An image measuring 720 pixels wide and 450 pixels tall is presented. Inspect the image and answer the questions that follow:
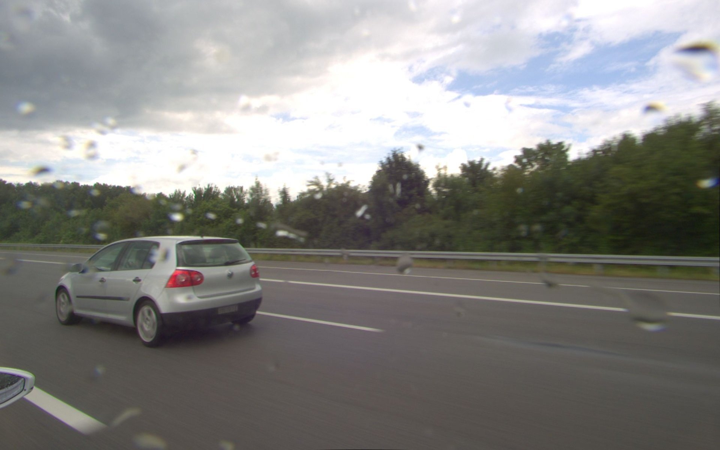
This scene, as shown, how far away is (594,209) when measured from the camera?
2139 centimetres

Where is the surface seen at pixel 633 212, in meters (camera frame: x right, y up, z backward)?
(17.02, 1.19, -22.96)

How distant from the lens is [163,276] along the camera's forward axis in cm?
492

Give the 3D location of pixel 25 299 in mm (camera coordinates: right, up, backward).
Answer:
(-7916, -1547, -8704)

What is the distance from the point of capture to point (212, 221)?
4853 centimetres

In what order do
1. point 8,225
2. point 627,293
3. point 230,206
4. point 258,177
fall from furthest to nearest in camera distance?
point 8,225 > point 230,206 > point 258,177 > point 627,293

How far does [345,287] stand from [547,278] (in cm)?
757

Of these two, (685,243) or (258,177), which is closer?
(685,243)

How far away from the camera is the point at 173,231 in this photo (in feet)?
155

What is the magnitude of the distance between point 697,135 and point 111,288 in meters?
26.9

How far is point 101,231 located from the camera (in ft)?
192

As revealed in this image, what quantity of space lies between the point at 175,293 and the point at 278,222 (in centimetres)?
3157

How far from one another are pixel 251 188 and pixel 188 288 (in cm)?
3640

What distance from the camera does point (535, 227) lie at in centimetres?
2486

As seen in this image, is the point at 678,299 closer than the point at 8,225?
Yes

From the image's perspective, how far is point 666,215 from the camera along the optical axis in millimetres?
18944

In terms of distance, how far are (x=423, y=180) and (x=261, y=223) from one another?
17891 mm

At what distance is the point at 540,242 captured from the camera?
24709 mm

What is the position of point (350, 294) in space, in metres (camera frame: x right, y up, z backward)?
(-0.26, -1.56, -9.47)

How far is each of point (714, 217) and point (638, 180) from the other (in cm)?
391

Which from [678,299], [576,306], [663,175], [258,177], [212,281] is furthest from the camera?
[258,177]

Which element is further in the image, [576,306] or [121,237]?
[121,237]

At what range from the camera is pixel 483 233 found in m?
25.9
